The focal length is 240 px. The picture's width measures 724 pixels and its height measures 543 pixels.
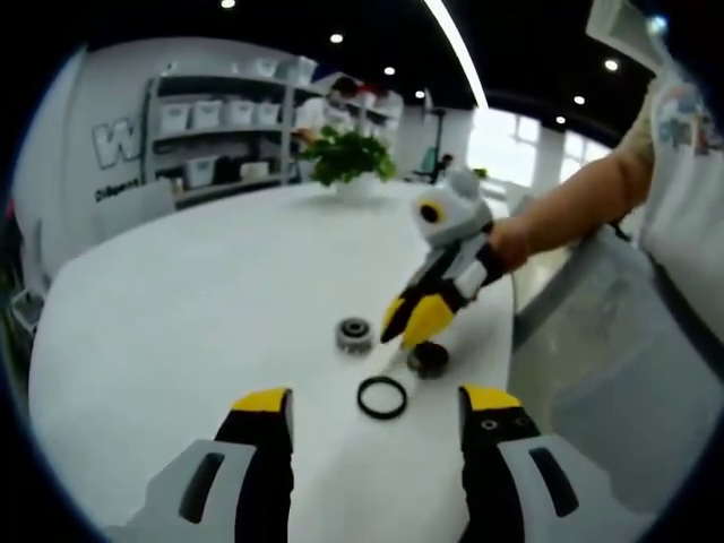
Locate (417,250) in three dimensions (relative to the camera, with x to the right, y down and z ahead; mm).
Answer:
(103, -60, 514)

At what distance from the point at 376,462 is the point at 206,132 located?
2.26 m

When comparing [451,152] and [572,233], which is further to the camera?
[451,152]

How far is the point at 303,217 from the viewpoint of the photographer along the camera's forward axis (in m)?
0.68

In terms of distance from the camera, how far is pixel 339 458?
0.15 meters

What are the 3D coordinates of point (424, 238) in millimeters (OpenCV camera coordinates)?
(61, -45, 264)

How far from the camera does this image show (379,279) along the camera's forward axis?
39.0 cm

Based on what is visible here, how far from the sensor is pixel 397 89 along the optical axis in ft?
11.97

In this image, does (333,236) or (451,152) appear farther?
(451,152)

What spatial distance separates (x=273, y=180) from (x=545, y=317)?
2874mm

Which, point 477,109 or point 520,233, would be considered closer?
point 520,233

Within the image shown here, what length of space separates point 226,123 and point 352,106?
1.98 meters

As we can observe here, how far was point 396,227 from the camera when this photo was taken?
0.64 m

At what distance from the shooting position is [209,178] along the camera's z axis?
1.71m

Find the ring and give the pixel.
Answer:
[384,396]

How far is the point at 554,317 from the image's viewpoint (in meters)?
0.26

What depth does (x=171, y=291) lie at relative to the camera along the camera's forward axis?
0.30 metres

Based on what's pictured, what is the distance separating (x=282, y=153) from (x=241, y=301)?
2.34m
